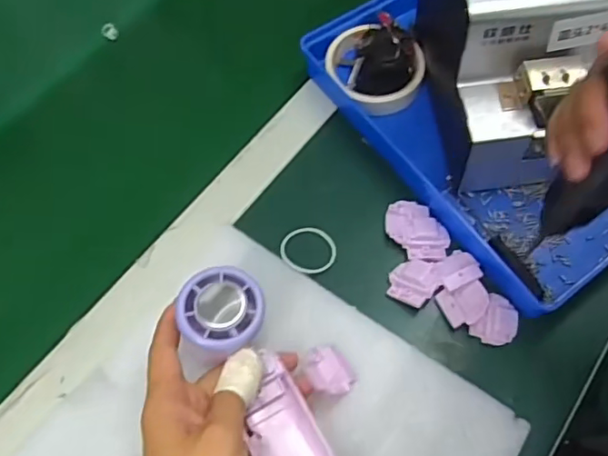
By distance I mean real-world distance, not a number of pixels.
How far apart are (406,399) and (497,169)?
0.202m

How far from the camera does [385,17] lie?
506mm

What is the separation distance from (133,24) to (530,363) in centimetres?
54.5

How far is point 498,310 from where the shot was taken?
418mm

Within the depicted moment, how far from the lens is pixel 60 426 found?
41.7cm

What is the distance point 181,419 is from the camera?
338 mm

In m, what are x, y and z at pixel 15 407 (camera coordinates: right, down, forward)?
(-0.203, 0.128, 0.429)

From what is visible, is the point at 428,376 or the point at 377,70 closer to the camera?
the point at 428,376

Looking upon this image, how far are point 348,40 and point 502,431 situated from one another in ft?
1.195

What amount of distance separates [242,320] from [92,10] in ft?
1.491

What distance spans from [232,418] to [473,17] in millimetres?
293

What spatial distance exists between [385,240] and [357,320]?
72mm

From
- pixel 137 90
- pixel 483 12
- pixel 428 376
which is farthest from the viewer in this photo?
pixel 137 90

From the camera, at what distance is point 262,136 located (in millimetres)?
511

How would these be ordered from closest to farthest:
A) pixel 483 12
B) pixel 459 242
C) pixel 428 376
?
pixel 483 12 → pixel 428 376 → pixel 459 242

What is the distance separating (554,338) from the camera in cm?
41.2

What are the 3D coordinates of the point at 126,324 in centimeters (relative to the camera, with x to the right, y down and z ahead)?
(-13.1, 7.3, 44.4)

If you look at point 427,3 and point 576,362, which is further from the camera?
point 427,3

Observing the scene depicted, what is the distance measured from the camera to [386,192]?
0.476 meters

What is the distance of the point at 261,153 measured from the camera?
1.649 feet

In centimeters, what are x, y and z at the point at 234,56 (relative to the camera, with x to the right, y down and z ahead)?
(-8.5, -21.6, 72.5)

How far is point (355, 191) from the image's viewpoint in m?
0.479

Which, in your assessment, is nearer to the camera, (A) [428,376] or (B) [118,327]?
(A) [428,376]
